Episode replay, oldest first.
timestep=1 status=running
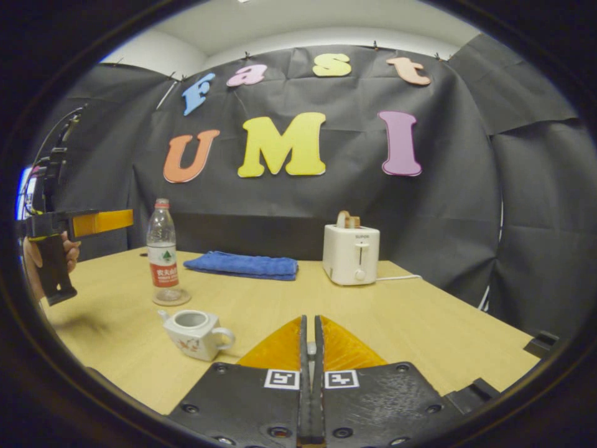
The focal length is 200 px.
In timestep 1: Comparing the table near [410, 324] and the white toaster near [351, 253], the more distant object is the white toaster.
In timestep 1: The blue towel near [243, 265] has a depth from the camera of 59.7 cm.
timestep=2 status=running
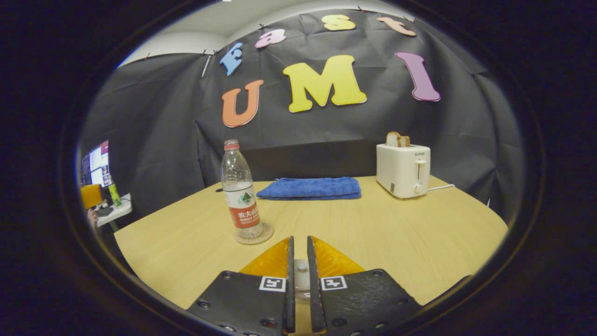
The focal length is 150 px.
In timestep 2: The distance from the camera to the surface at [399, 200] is 38.2 cm.
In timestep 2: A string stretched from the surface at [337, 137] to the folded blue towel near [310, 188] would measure 31.2 cm.
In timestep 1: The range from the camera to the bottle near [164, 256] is 33.2 cm.
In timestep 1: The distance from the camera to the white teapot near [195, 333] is 17.3 cm.
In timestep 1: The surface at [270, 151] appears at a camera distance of 82.1 cm.
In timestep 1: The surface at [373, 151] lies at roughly 71.4 cm from the camera.
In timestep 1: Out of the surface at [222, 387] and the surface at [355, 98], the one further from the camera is the surface at [355, 98].
